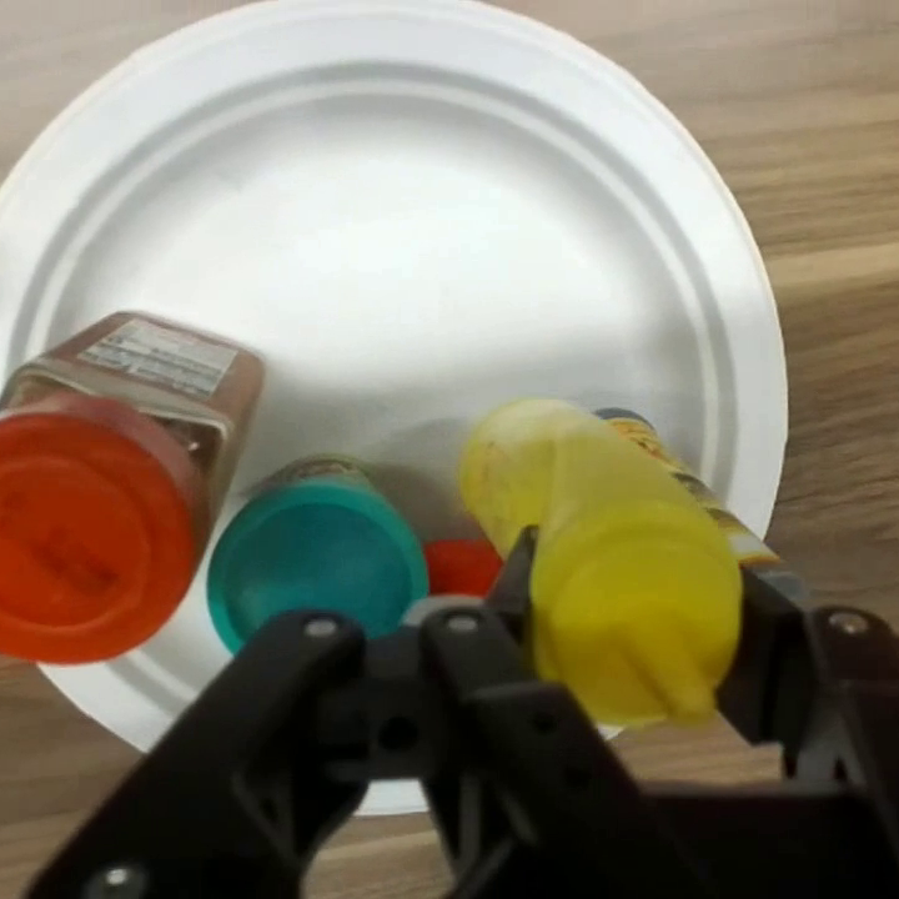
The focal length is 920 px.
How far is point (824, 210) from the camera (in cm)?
24.8
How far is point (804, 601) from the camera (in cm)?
14.1
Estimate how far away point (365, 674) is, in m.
0.122
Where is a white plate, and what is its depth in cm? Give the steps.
Position in the image: (368, 182)
Edges: (1, 188), (778, 329)
Size in the image = sqrt((778 - 1)^2 + (329 - 188)^2) = 790 px
Physical size ≈ 19.4 cm
Depth = focal length * physical size / size in the image = 920 * 19.4 / 790 = 22.6 cm
